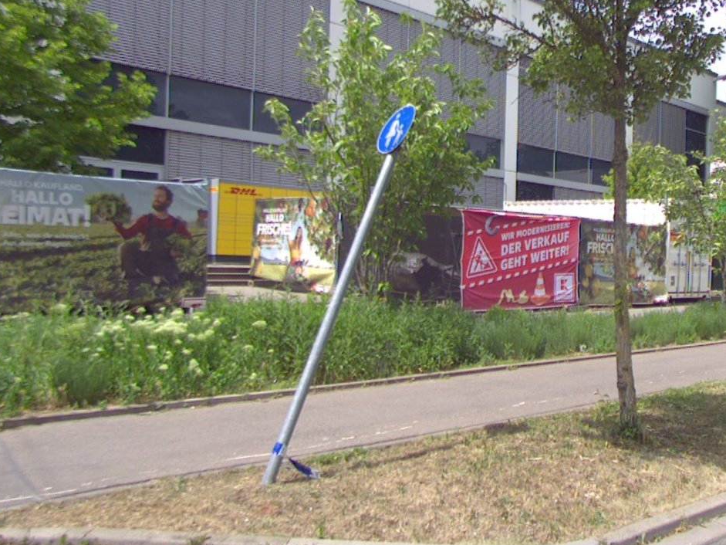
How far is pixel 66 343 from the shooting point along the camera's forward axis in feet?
23.4

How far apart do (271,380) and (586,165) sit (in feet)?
87.7

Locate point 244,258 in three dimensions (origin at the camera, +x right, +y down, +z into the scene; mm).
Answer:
(-3054, -368, 21020)

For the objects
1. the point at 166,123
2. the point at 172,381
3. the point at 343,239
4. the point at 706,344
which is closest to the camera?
the point at 172,381

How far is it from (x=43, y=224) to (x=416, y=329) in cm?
580

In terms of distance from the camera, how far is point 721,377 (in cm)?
822

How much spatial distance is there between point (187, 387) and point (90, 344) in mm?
903

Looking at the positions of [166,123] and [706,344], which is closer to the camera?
[706,344]

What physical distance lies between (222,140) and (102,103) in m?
6.78

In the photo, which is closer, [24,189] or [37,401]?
[37,401]

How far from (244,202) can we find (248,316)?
12.8 meters

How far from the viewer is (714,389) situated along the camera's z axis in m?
7.55

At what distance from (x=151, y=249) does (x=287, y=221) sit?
5.42 meters

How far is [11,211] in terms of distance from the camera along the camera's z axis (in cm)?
1129

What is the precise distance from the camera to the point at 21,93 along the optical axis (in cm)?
1173

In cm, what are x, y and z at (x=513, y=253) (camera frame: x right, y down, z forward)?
(322, -38, 1606)

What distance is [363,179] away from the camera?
30.0ft

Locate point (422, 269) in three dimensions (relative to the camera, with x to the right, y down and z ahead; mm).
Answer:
(1172, -44, 14780)

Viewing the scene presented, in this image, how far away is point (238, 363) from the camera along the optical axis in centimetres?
773

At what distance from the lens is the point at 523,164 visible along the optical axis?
29268mm

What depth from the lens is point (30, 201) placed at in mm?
11405

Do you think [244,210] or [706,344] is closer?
[706,344]

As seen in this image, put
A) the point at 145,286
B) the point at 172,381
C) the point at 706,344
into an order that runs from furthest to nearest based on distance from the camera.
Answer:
1. the point at 145,286
2. the point at 706,344
3. the point at 172,381
